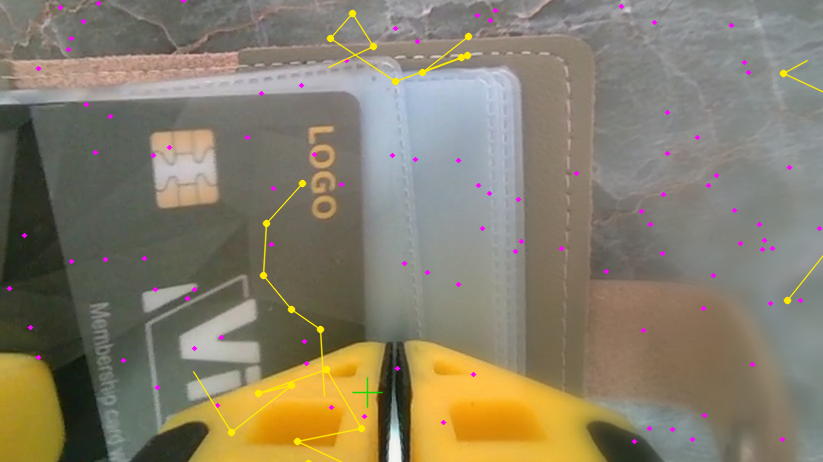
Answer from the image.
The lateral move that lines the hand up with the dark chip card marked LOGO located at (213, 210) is 1.2 inches left.
